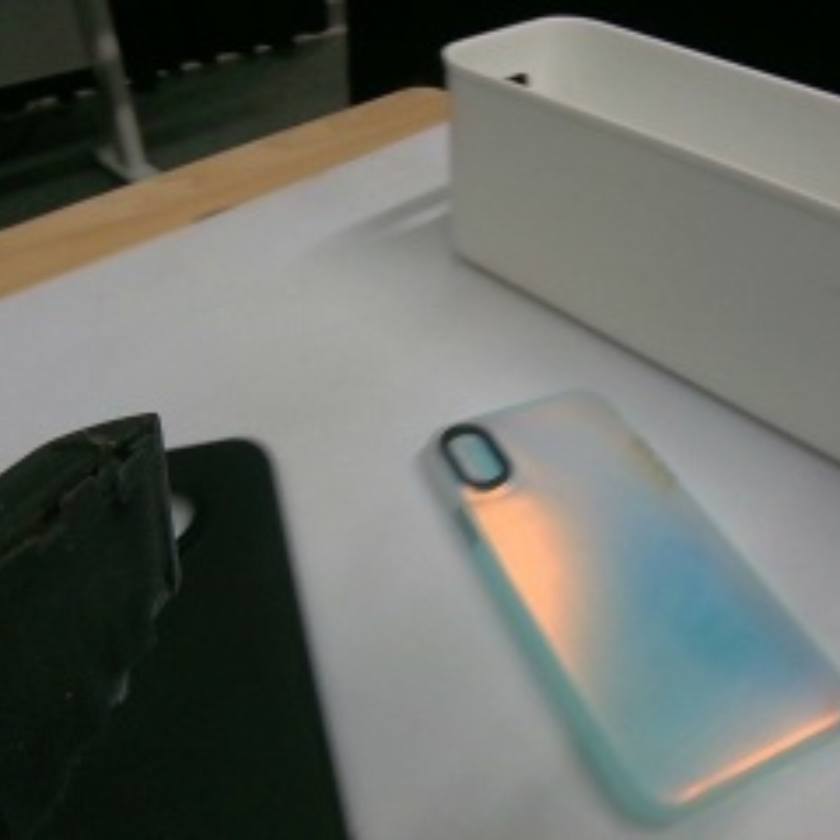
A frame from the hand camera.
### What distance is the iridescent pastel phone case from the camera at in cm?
21.7 centimetres

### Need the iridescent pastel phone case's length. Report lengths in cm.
14.9 centimetres

